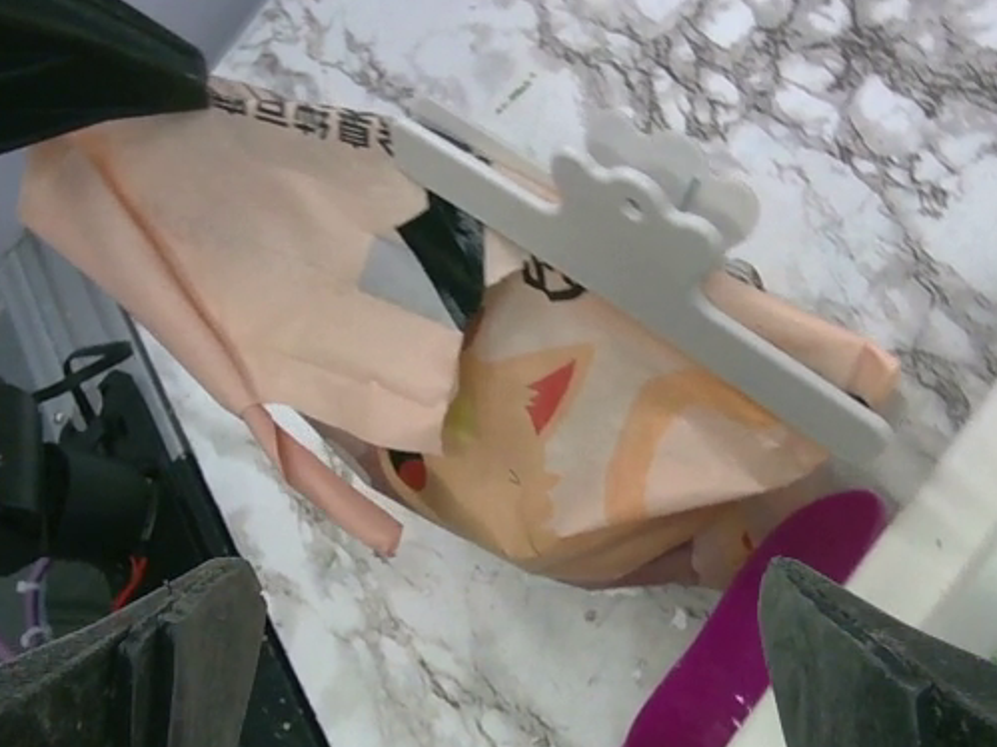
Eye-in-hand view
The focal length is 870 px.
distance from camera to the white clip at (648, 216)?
19.2 cm
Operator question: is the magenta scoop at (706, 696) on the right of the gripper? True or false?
true
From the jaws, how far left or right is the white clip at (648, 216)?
right: 3.0 cm
